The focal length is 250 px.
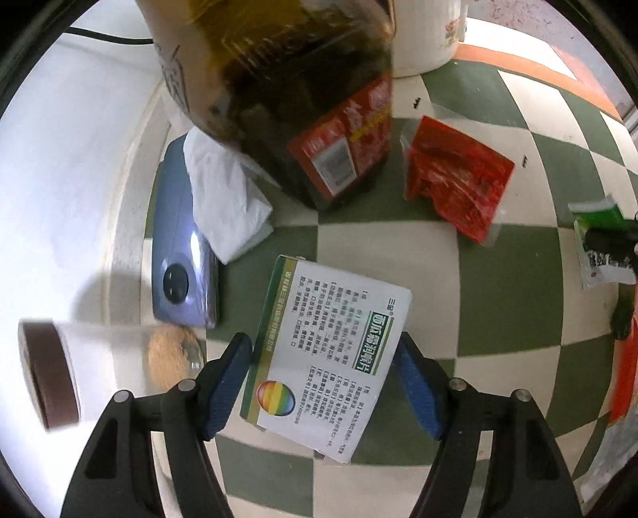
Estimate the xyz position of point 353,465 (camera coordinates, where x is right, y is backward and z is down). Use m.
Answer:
(0.023, -0.128, 0.137)

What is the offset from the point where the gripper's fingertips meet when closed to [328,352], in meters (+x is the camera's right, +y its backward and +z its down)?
(0.004, 0.031, 0.000)

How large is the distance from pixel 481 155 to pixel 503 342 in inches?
4.31

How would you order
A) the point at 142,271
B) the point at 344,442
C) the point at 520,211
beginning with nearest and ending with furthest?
the point at 344,442 < the point at 520,211 < the point at 142,271

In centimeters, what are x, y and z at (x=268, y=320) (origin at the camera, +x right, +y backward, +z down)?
(-2.4, -11.0, 2.4)

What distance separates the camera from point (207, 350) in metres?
0.169

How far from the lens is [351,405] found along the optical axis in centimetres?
9.4

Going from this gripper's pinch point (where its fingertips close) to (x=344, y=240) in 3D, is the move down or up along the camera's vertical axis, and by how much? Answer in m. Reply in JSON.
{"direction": "up", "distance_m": 0.053}

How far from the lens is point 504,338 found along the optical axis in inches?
4.43

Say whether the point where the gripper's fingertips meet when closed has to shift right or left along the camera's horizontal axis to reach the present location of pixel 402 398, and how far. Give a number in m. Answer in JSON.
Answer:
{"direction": "right", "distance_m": 0.050}

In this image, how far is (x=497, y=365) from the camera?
0.111 meters

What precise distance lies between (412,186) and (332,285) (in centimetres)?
7.7

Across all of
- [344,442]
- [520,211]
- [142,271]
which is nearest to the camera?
[344,442]

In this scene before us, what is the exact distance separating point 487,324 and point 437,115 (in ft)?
0.486

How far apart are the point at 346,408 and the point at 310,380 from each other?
0.021 m

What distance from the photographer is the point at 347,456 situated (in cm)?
8.8

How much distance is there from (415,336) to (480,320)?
0.138ft

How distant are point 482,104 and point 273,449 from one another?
31.4 cm

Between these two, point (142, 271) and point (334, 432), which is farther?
point (142, 271)

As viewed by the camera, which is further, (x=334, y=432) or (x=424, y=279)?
(x=424, y=279)

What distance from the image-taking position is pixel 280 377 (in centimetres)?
10.4

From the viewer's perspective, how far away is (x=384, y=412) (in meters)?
0.129

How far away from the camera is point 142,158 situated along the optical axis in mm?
182

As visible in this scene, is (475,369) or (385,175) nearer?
(475,369)

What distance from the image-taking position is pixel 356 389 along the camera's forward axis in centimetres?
9.5

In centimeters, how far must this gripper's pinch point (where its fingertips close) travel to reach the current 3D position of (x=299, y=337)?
2.8

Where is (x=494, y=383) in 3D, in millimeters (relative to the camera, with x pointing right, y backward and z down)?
(108, -110, 71)
